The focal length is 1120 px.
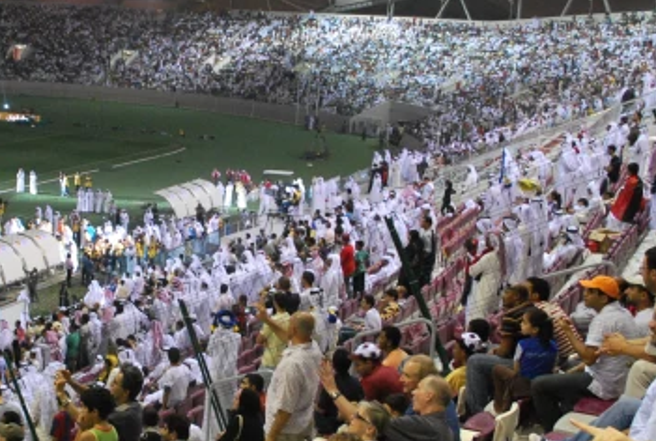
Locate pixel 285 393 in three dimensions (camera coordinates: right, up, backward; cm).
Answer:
(-27, -107, -691)

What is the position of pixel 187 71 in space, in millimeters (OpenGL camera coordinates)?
(-9081, 9639, -71950)

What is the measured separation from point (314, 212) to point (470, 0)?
43.4 meters

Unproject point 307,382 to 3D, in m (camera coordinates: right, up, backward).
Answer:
(-0.13, -1.00, -6.95)

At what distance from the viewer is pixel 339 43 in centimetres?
6807

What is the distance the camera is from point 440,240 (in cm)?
1819

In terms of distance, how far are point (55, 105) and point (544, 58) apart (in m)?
27.8

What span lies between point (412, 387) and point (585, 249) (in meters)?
5.76

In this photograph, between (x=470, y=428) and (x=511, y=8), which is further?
(x=511, y=8)

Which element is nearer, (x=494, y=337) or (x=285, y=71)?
(x=494, y=337)

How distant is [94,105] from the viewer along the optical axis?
64970 mm

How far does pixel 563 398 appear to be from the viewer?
25.3ft

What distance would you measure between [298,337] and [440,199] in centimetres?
1734

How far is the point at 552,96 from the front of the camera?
47483 millimetres

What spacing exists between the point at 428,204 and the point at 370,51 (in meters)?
44.6

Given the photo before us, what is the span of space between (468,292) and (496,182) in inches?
362

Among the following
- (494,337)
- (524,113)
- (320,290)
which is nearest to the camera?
(494,337)

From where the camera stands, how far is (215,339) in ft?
45.5

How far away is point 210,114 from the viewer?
63.2 metres

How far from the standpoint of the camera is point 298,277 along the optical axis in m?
19.1

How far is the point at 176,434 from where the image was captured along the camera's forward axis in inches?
270

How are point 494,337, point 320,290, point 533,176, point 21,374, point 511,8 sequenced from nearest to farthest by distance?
point 494,337
point 21,374
point 320,290
point 533,176
point 511,8
